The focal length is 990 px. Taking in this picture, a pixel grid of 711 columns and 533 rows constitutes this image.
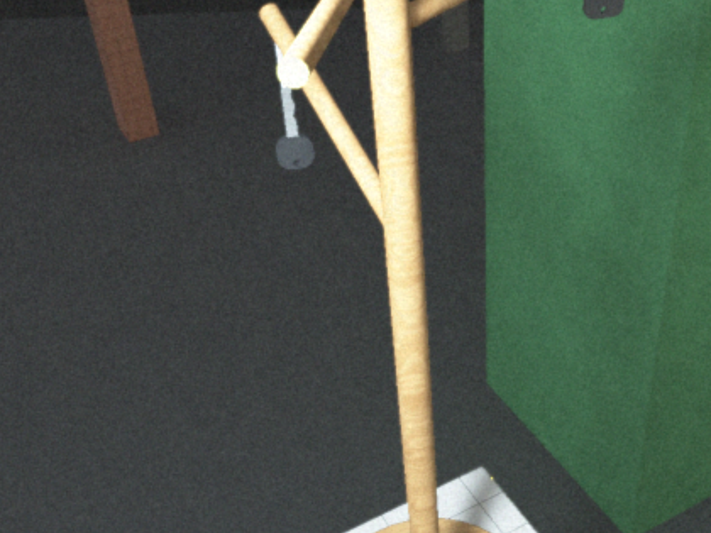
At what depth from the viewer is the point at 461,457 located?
1786mm

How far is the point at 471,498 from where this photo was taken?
0.743 meters

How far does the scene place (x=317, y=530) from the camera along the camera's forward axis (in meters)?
1.691

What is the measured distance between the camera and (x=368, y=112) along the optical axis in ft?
9.258

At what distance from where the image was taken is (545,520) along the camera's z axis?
1.659 meters

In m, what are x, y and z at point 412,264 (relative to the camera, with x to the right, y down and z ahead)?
(0.027, -0.001, 0.473)

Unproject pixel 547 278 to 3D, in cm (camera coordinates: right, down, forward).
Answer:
(30.4, 1.9, 155.8)

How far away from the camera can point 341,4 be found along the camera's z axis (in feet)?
0.979

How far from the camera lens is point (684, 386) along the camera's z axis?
1.431 m

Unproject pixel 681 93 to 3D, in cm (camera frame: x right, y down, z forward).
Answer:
(37.4, -19.9, 112.0)

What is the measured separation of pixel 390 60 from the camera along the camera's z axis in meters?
0.408

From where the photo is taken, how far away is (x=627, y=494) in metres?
1.562
